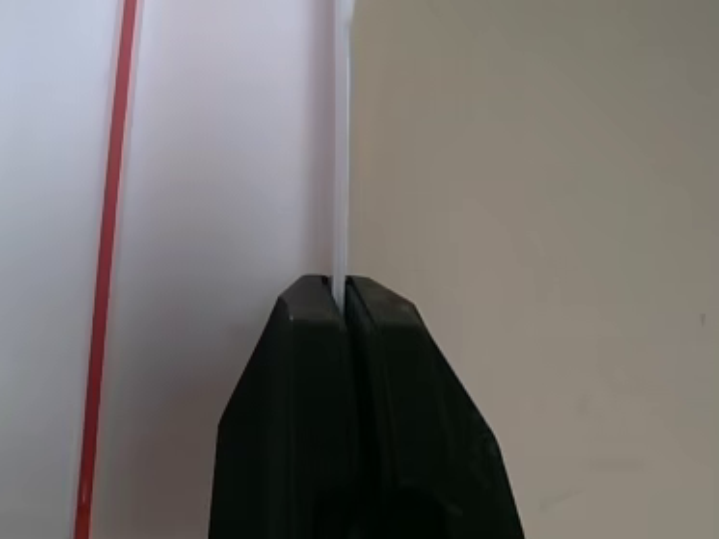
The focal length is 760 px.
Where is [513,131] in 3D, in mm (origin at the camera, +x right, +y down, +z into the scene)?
(27, -25, 141)

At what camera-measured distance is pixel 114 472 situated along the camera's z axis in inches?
4.62

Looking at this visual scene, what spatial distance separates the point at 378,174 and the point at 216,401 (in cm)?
4.9

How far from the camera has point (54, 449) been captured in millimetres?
115

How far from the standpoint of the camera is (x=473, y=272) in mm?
133

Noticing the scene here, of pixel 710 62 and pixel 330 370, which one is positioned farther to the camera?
pixel 710 62

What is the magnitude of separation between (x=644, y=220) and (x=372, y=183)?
0.154ft

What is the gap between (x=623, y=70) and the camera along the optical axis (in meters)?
0.145

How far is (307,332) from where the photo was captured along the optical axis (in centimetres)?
9.8

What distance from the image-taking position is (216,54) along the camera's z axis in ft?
0.455

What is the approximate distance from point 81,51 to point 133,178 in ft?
0.085

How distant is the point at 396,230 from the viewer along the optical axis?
0.135 metres

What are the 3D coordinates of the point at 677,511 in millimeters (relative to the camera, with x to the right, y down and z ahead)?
(49, 38, 124)

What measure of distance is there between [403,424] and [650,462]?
6.0 centimetres

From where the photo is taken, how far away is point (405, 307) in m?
0.108

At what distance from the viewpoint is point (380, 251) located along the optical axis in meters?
0.134

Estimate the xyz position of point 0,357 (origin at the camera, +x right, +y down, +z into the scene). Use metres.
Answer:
(-0.058, 0.014, 0.117)

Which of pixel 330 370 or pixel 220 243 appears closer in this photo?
pixel 330 370

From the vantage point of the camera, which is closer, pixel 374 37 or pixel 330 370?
pixel 330 370

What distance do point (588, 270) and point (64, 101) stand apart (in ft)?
0.314

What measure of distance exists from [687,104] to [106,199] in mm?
104
